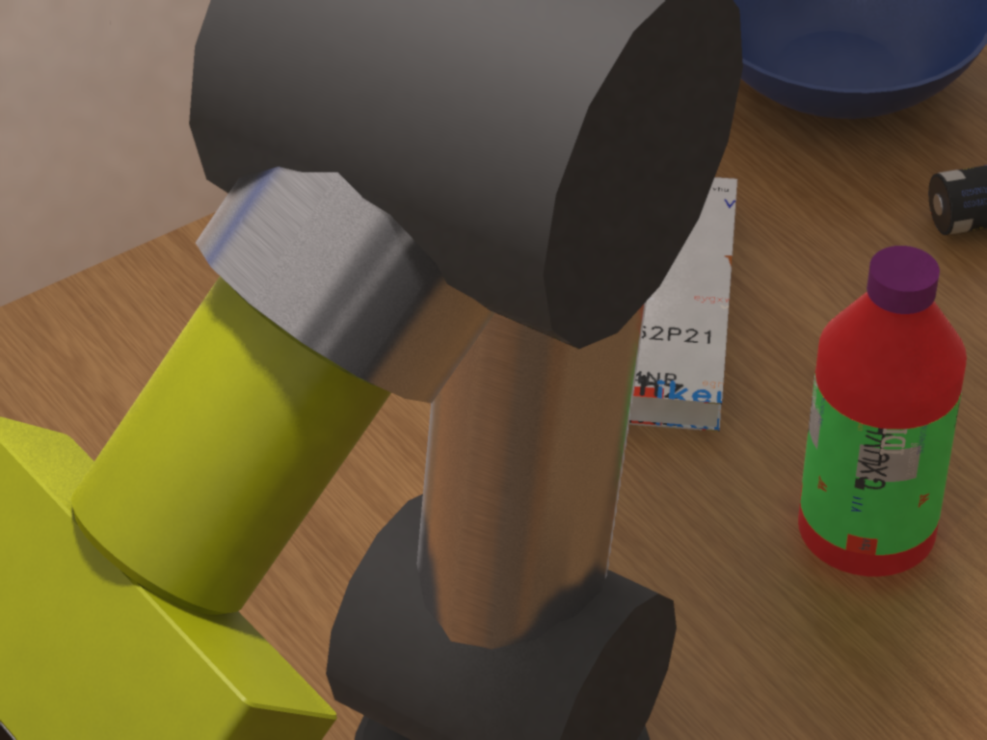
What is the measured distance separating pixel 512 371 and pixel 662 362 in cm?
37.4

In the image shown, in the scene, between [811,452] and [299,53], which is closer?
[299,53]

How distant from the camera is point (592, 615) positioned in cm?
100.7

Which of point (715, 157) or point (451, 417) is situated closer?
point (715, 157)

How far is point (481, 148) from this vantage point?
0.62 m

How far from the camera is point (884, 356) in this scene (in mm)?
1139

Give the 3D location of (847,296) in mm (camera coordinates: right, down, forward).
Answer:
(183, -38, 1361)

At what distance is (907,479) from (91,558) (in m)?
0.57

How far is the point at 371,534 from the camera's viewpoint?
4.067ft

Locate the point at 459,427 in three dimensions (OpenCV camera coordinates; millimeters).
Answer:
(-12, 21, 958)

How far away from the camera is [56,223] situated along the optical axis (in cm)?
160.7

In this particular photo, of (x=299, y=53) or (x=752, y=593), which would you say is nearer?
(x=299, y=53)

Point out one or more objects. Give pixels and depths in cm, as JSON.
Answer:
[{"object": "bottle", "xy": [882, 421], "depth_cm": 115.1}]

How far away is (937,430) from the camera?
1.16 metres

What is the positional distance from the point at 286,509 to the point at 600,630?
34.6cm

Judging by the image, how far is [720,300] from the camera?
1.33 m

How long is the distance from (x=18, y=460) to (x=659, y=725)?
0.52m

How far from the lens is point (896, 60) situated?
1500 mm
